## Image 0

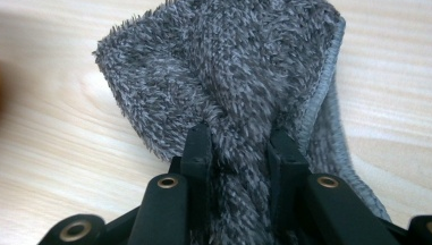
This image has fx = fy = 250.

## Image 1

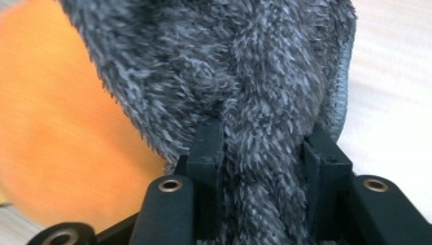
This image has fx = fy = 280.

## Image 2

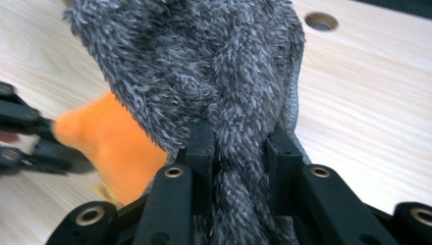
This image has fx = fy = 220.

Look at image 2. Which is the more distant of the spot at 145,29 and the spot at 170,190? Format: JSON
{"result": "spot at 145,29"}
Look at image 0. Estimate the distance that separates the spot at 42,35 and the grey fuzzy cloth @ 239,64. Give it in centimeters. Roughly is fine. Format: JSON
{"result_cm": 17}
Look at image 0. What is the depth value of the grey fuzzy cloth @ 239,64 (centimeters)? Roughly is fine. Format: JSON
{"result_cm": 10}
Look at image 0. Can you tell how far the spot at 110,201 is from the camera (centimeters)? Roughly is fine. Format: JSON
{"result_cm": 13}
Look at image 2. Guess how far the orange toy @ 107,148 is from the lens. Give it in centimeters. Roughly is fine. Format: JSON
{"result_cm": 13}
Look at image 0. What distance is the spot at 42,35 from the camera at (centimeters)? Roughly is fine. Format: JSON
{"result_cm": 18}
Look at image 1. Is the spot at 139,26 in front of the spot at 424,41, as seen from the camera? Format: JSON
{"result": true}
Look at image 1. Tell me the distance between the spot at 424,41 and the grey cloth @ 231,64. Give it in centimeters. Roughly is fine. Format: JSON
{"result_cm": 20}
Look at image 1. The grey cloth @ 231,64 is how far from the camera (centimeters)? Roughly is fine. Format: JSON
{"result_cm": 10}
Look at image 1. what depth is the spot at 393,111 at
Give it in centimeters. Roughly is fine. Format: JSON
{"result_cm": 19}
